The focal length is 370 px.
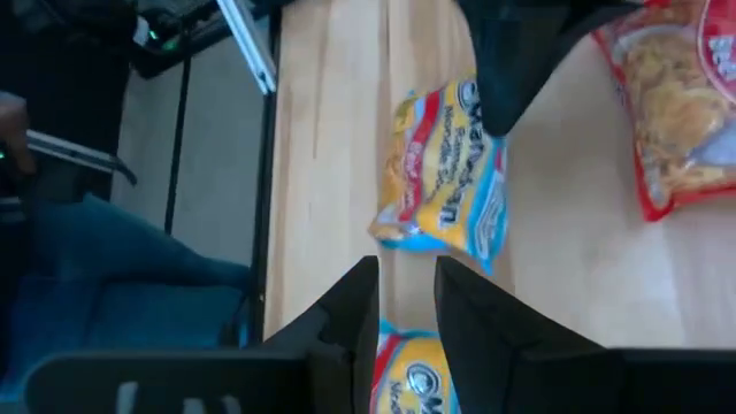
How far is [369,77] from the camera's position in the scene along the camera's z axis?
14.24 inches

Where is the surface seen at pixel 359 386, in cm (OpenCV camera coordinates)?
(-0.3, 3.4, 7.1)

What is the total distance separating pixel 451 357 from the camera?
0.289 feet

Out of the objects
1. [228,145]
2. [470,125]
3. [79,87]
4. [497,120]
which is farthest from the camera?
[79,87]

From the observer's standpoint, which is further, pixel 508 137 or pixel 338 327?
pixel 508 137

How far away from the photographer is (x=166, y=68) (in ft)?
1.818

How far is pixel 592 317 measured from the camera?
22.6 centimetres

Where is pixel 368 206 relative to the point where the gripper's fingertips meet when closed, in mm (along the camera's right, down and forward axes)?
(-15, -21, 219)

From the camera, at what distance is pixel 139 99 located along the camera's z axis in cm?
234.7

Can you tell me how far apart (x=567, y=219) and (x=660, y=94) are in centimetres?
8.7

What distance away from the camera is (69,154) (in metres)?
1.977

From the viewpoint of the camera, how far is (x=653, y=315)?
0.212 meters

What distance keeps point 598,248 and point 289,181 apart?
0.280 m

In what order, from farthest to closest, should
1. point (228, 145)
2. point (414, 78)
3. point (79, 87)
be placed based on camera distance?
1. point (79, 87)
2. point (228, 145)
3. point (414, 78)

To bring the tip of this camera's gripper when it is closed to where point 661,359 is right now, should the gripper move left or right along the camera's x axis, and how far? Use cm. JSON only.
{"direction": "right", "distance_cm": 1.6}

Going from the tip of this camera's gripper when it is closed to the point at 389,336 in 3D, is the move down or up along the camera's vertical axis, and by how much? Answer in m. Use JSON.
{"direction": "down", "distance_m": 0.066}

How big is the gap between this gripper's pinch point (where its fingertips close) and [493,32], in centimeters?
12.4

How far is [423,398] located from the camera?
21.5cm

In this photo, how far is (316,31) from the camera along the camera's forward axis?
1.373ft

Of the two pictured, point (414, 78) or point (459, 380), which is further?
point (414, 78)

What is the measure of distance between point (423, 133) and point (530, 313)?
0.225 metres

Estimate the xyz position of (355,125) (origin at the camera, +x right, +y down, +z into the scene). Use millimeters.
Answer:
(-17, -80, 357)

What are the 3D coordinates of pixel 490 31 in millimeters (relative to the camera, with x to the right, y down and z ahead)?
(54, -82, 170)

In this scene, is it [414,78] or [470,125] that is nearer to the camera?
[470,125]

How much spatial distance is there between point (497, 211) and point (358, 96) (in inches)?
7.82

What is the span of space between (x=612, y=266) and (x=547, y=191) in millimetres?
62

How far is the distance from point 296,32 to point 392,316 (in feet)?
1.131
